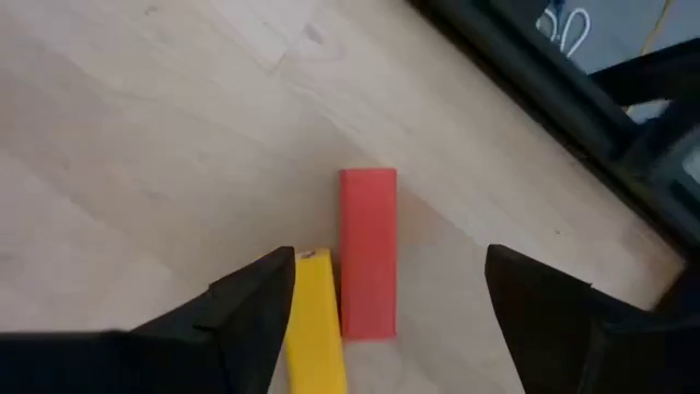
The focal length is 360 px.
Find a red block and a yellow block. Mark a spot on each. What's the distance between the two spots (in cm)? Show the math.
Red block: at (368, 184), depth ~ 14.4 cm
Yellow block: at (314, 345), depth ~ 14.6 cm
Offset in the image plane ~ 7.0 cm
Depth offset = 14.6 - 14.4 = 0.2 cm
Distance = sqrt(offset in the image plane**2 + depth offset**2) = sqrt(7.0**2 + 0.2**2) = 7.0 cm
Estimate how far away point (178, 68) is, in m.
0.146
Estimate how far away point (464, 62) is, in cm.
15.6
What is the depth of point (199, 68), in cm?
14.6
